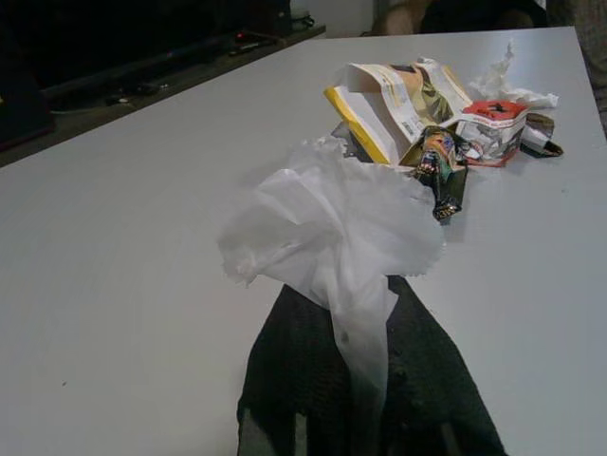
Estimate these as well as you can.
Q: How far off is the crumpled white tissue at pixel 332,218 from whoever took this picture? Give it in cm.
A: 8cm
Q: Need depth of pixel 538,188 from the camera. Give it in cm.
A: 32cm
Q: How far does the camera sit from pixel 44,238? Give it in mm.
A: 347mm
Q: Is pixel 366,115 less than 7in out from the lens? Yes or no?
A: no
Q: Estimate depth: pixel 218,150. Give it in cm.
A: 47cm
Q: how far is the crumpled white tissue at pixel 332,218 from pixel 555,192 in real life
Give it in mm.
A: 310mm
